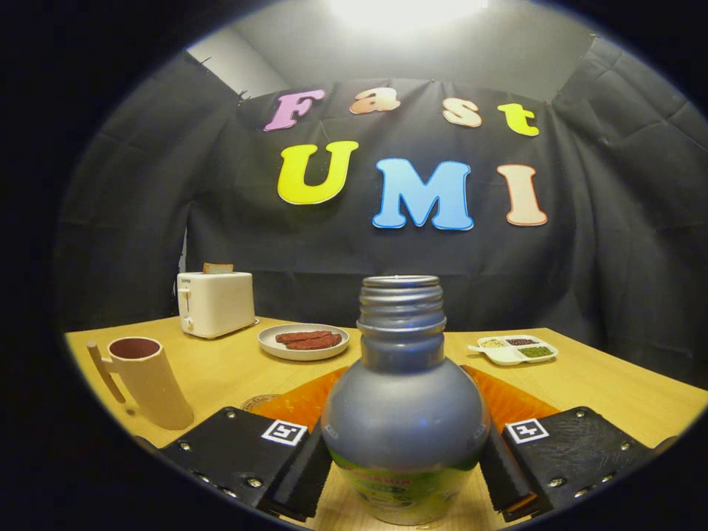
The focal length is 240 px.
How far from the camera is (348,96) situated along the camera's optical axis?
0.880 m

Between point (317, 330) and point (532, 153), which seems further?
point (532, 153)

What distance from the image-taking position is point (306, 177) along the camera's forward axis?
0.844 m

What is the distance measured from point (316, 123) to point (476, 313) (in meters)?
1.077

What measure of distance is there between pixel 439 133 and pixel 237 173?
0.871 m

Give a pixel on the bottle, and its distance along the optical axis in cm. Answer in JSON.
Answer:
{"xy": [404, 413], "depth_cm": 6.5}

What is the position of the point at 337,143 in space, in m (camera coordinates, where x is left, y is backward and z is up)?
(0.089, -0.837, 0.544)

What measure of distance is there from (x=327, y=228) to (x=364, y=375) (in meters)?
0.750

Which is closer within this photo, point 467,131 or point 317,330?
point 317,330

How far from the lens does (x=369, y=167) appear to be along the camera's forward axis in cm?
79.9

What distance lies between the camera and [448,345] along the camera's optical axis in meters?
0.485

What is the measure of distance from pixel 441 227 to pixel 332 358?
0.561m

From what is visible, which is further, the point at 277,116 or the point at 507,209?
the point at 277,116

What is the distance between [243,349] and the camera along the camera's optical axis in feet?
1.406

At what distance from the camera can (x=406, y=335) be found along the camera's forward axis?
77 millimetres

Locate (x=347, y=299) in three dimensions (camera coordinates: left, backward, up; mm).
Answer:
(22, -763, -124)

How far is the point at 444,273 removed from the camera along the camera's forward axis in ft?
2.334

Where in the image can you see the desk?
(610, 391)

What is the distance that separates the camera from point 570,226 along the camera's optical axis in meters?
0.600
